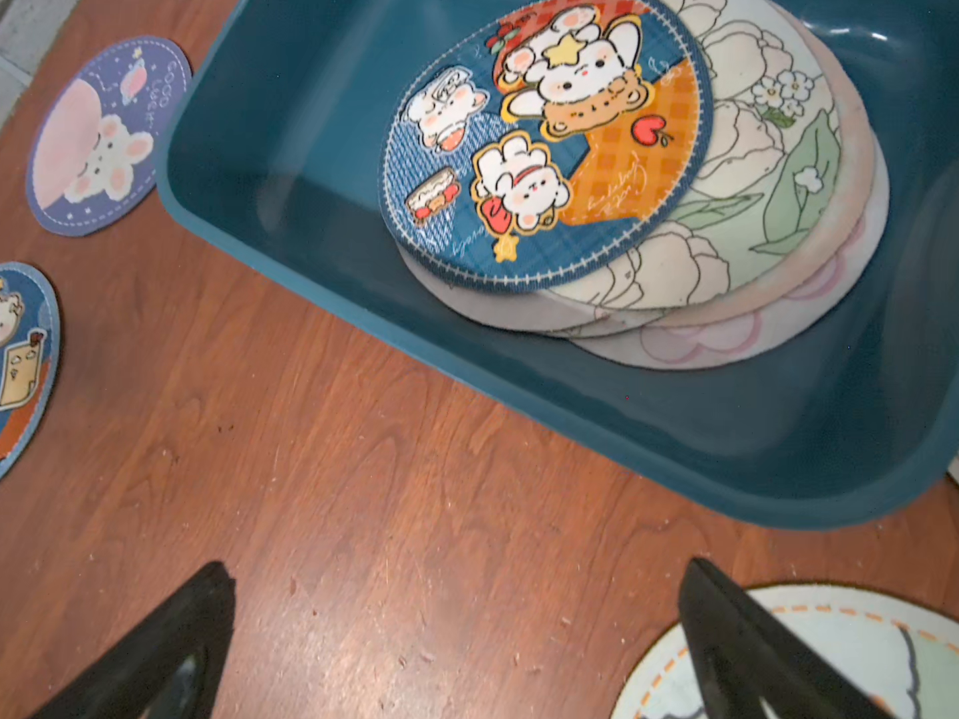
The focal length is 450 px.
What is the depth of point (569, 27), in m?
0.25
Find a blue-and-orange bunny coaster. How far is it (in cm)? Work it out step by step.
Pixel: (542, 138)
Opposite edges: (392, 232), (699, 54)
Size in pixels = √((699 - 392)² + (232 - 54)²) = 355 px
Physical size ≈ 17.8 cm
Distance = focal length · physical size / size in pixels = 450 · 17.8 / 355 = 22.6 cm
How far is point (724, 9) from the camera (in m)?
0.23
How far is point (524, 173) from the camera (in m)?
0.23
